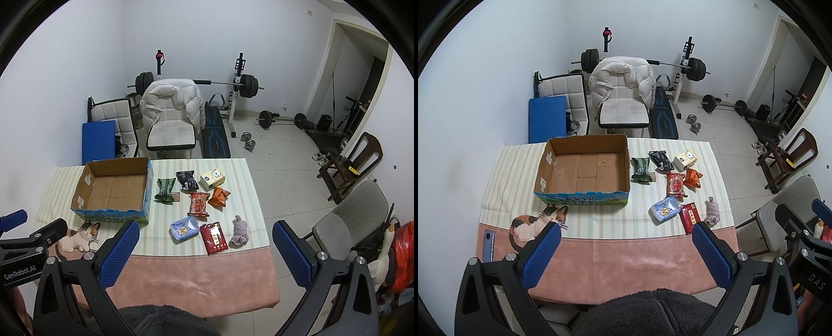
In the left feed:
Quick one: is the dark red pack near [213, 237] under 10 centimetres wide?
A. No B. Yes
B
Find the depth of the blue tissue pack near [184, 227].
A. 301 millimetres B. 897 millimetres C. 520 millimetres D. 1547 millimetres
C
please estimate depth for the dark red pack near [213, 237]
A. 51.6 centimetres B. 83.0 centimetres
A
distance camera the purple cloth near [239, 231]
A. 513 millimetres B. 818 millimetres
A
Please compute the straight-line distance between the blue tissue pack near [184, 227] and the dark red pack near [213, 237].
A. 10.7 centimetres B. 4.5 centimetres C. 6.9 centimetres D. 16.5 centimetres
A
